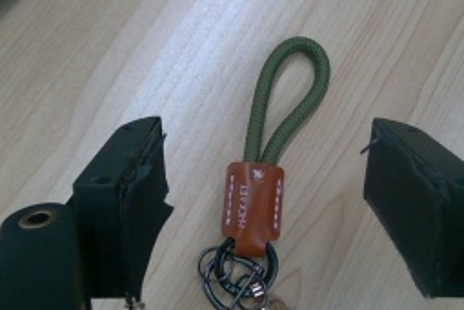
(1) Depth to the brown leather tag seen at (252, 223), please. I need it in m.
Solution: 0.169 meters from the camera.
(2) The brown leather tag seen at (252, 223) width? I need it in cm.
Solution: 2.4 centimeters
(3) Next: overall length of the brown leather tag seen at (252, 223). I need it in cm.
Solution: My estimate is 4.0 centimeters.
